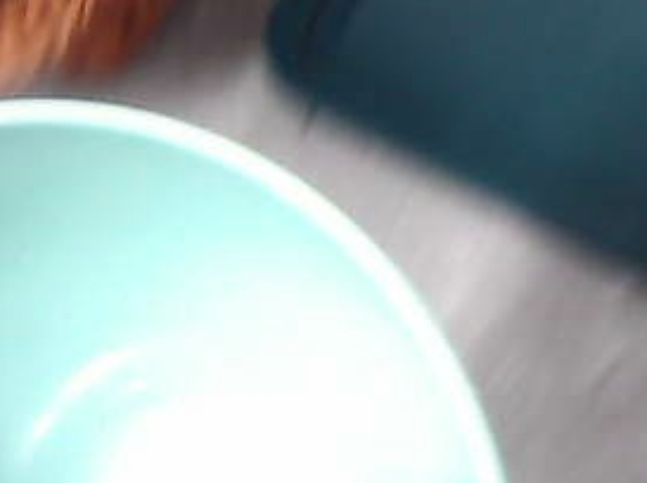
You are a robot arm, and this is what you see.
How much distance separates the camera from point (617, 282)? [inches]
10.9 inches
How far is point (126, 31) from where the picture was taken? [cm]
33.6 centimeters
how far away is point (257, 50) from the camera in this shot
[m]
0.339 meters
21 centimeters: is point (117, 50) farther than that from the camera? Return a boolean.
true
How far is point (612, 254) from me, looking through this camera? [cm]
27.5 centimeters
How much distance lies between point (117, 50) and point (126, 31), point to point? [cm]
0.6 centimeters
